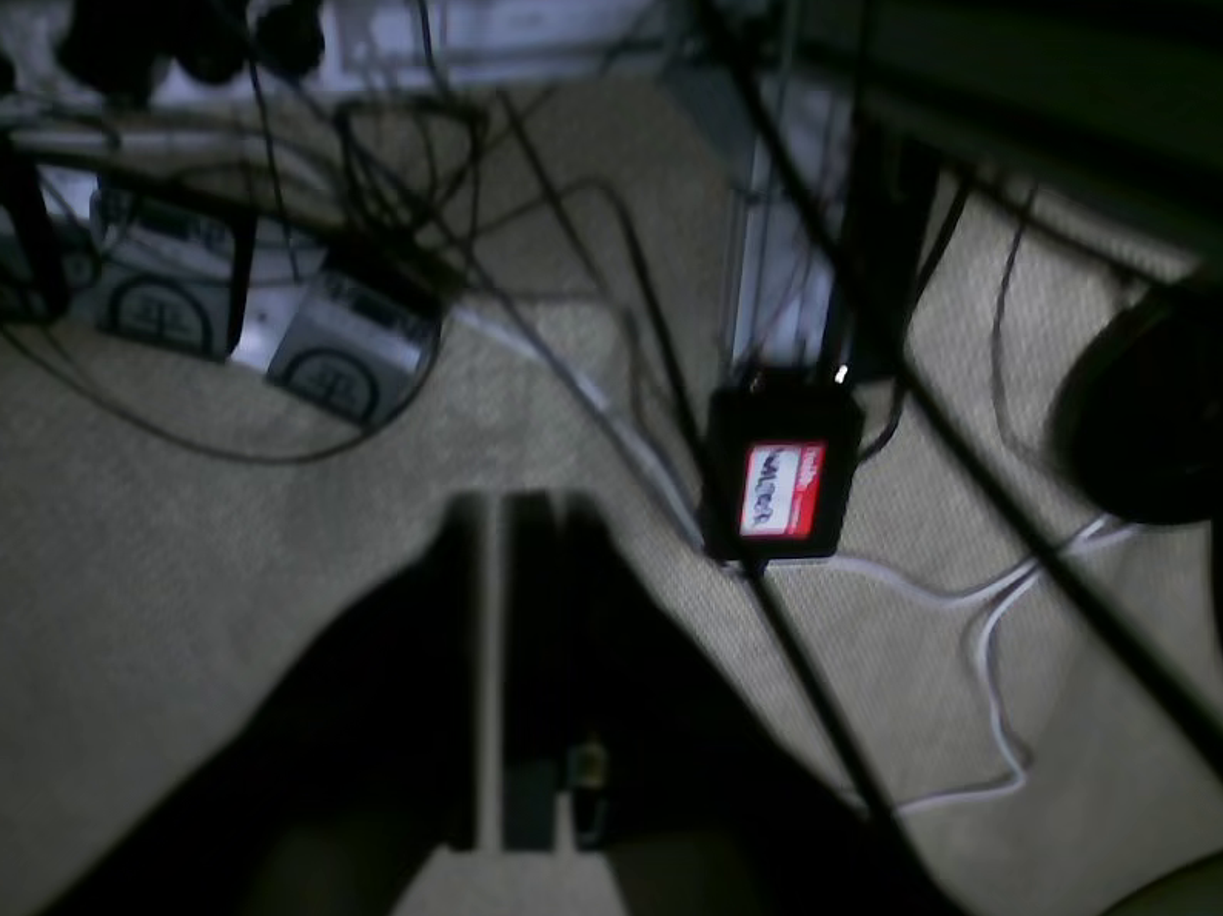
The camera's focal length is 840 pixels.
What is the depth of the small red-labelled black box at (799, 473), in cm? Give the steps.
True span ≈ 9.9 cm
Edges: (712, 469), (852, 477)
Span in pixels = √((852 − 712)² + (477 − 469)²) = 140 px
Distance = focal length × true span / span in pixels = 840 × 9.9 / 140 = 59.4 cm
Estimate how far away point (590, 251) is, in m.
0.58
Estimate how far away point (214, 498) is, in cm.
70.8
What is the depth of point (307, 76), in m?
0.44
